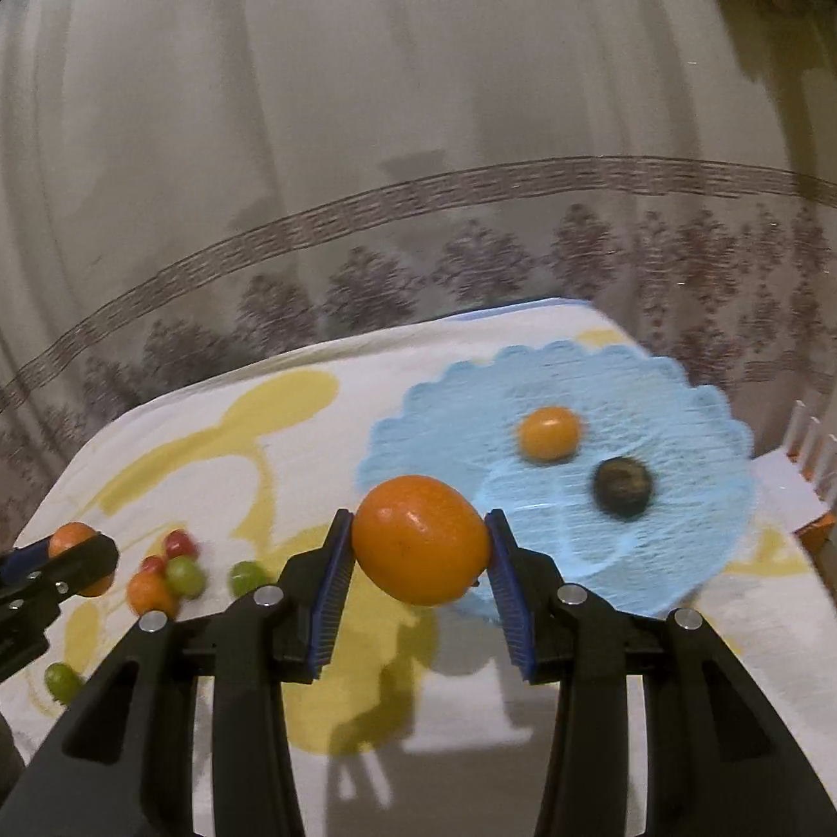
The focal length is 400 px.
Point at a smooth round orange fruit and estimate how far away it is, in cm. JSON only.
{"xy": [419, 539], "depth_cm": 10.2}
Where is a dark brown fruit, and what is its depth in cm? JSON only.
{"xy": [622, 483], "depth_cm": 19.9}
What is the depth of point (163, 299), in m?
0.512
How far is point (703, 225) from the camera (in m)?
0.376
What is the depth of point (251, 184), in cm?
42.4
